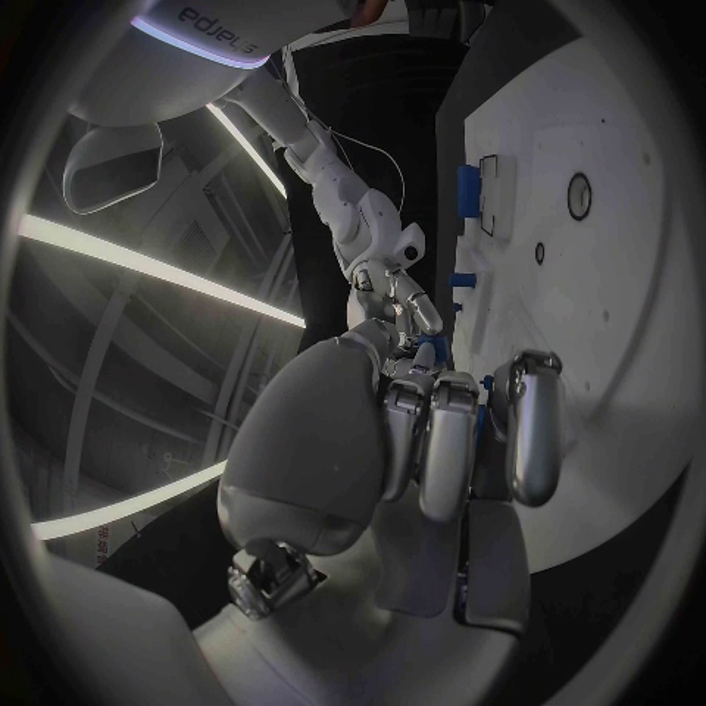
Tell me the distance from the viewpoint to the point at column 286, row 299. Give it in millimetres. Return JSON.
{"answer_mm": 3380}
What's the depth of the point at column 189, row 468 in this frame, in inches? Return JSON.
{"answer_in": 66.0}
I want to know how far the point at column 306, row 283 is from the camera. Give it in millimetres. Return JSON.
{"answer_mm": 1727}
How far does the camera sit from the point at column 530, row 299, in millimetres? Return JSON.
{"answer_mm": 117}
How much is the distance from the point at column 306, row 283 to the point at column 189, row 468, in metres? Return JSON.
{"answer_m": 2.158}
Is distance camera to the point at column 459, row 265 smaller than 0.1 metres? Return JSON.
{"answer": false}
